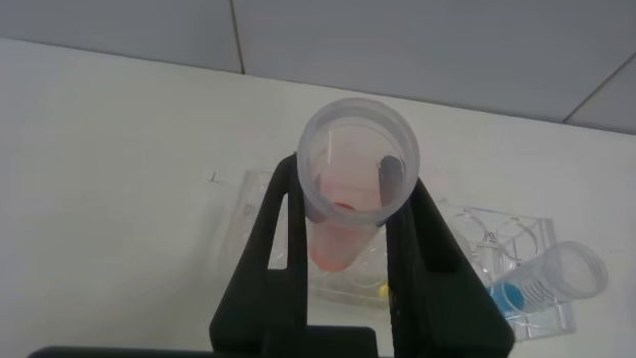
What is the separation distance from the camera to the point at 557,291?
0.187 meters

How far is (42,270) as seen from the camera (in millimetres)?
279

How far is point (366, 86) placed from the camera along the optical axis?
1.322 ft

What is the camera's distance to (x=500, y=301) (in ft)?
0.806

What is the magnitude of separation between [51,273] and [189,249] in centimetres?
11.5

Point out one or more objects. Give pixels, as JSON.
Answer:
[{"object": "clear rack", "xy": [479, 235]}]

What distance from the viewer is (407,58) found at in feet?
1.192

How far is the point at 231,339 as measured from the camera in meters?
0.068

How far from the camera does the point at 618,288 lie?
302 mm

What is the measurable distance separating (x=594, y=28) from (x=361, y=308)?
1.085ft

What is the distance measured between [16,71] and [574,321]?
0.645 m

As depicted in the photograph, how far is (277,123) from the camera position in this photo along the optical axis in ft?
1.236

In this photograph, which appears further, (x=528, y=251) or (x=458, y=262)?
(x=528, y=251)

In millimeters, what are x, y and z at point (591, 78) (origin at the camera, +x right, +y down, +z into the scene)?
(288, -105, 346)

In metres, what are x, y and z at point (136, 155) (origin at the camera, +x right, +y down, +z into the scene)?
(-0.189, -0.025, 0.343)

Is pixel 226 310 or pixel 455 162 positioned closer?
pixel 226 310

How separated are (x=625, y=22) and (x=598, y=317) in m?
0.263

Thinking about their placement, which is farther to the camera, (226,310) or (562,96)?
(562,96)
